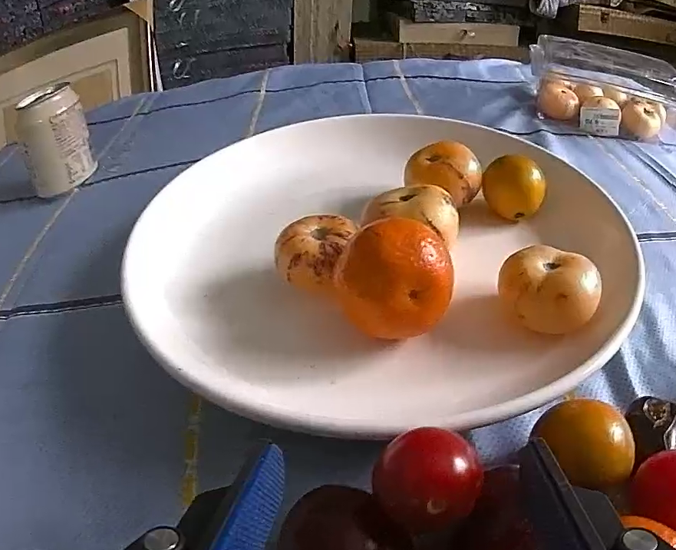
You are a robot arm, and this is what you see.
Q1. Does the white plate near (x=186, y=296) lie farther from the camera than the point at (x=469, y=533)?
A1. yes

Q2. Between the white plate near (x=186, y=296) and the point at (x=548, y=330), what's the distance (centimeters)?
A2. roughly 16.4 cm

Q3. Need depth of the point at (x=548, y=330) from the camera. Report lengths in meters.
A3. roughly 0.177 m

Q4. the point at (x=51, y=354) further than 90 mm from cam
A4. yes

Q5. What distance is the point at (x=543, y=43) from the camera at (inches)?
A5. roughly 16.7 in

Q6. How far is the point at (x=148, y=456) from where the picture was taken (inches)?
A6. roughly 6.7 in

